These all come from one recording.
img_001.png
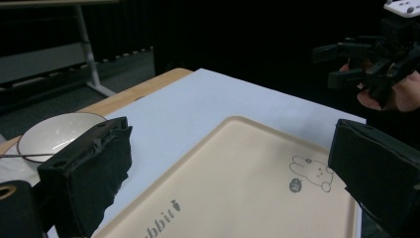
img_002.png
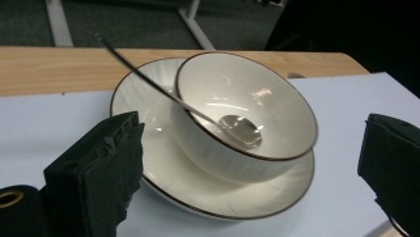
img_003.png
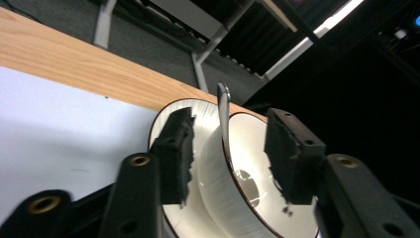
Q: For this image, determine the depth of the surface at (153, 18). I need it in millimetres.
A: 1825 millimetres
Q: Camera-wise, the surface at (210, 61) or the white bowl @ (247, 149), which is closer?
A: the white bowl @ (247, 149)
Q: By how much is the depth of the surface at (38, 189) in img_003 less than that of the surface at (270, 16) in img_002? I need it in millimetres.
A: 2311 millimetres
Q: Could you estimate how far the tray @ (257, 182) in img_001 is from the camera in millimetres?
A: 347 millimetres
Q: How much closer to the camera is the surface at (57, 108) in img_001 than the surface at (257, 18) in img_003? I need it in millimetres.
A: 549 millimetres
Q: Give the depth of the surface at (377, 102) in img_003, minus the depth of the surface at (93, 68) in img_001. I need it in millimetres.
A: -589 millimetres
